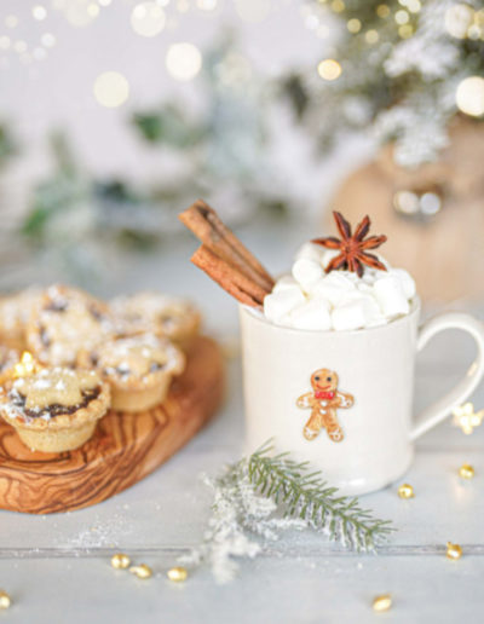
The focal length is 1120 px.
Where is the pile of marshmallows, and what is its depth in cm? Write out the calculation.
Pixel: (336, 294)
Edges: (265, 298), (414, 294)
Size in pixels = √((414 - 265)² + (298 - 294)²) = 149 px
Physical size ≈ 7.0 cm
Depth = focal length · physical size / size in pixels = 1120 · 7.0 / 149 = 52.6 cm
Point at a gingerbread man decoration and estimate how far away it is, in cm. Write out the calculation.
Pixel: (324, 405)
Edges: (326, 369), (329, 438)
Size in pixels = √((329 - 326)² + (438 - 369)²) = 69 px
Physical size ≈ 3.3 cm
Depth = focal length · physical size / size in pixels = 1120 · 3.3 / 69 = 53.6 cm
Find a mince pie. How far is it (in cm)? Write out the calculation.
Pixel: (136, 369)
Edges: (79, 363), (182, 371)
Size in pixels = √((182 - 79)² + (371 - 363)²) = 103 px
Physical size ≈ 5.4 cm
Depth = focal length · physical size / size in pixels = 1120 · 5.4 / 103 = 58.7 cm
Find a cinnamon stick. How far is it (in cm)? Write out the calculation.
Pixel: (224, 243)
Edges: (188, 208), (271, 288)
Size in pixels = √((271 - 188)² + (288 - 208)²) = 115 px
Physical size ≈ 5.8 cm
Depth = focal length · physical size / size in pixels = 1120 · 5.8 / 115 = 56.5 cm
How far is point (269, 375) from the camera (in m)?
0.537
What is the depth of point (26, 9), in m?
0.671
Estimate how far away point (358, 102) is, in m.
0.716
